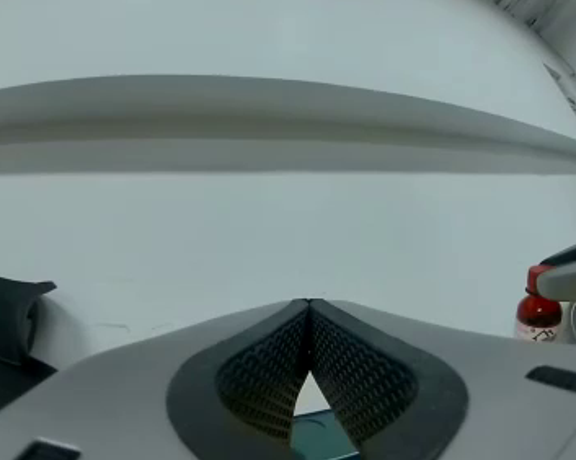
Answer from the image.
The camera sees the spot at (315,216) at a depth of 60 centimetres.
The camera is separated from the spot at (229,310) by 52 centimetres.
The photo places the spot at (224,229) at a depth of 56 centimetres.
